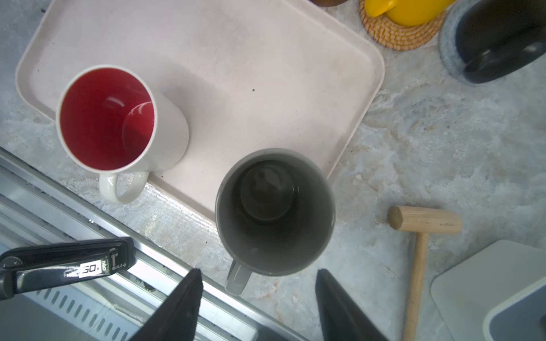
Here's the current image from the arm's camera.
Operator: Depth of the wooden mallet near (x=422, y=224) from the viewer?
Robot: Its depth is about 8.6 in.
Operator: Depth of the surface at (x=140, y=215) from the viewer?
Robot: Its depth is about 9.6 in.
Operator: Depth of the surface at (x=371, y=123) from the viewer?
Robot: Its depth is about 9.5 in.
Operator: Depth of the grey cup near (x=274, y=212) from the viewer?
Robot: Its depth is about 9.4 in.
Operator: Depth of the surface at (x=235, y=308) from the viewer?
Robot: Its depth is about 9.8 in.
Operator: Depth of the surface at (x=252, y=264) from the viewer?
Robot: Its depth is about 5.1 in.
